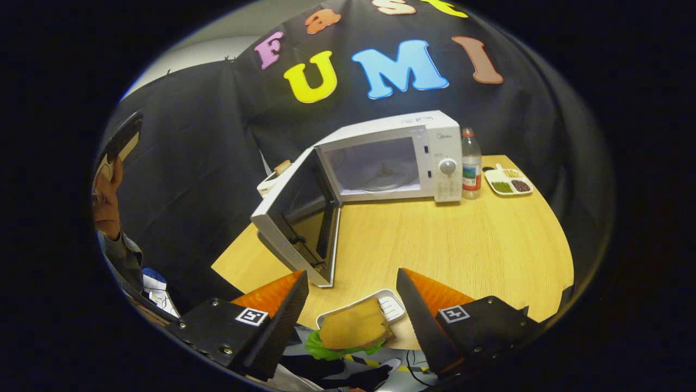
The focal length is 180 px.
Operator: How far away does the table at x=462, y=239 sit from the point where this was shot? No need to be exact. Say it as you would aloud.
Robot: thirty-three centimetres
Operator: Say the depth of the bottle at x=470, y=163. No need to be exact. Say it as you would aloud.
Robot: thirty-six centimetres
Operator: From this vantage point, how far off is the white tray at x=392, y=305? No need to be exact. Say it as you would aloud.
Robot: twenty-six centimetres
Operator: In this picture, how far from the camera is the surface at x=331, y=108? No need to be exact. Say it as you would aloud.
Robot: seventy-three centimetres
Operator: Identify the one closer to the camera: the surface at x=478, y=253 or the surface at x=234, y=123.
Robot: the surface at x=478, y=253
